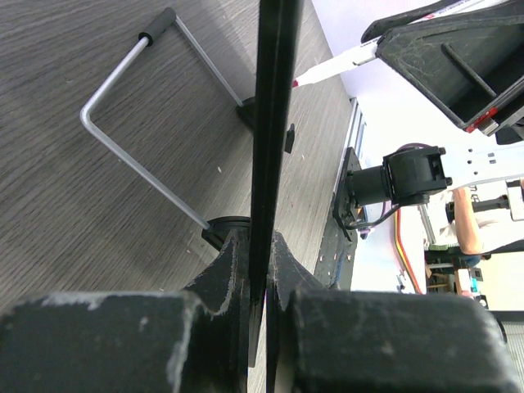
Projected onto the approach axis, the distance from the fingertips to the marker comes to 89mm.
The horizontal offset in the image from the tool tip to the marker is 56mm to the right.
